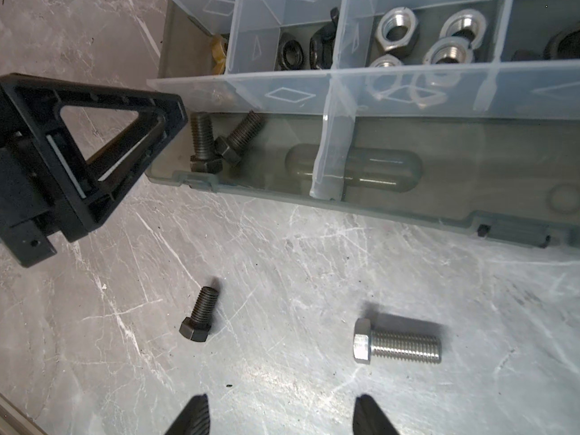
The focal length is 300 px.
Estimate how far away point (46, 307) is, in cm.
39.1
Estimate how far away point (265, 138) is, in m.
0.243
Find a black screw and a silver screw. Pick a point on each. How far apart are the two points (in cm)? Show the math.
Black screw: pixel (196, 322), depth ≈ 25.2 cm
Silver screw: pixel (411, 346), depth ≈ 17.9 cm
Offset in the image plane ≈ 14.8 cm
Depth offset = 25.2 - 17.9 = 7.3 cm
Distance = √(offset in the image plane² + depth offset²) = √(14.8² + 7.3²) = 16.5 cm
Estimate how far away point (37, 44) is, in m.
0.416
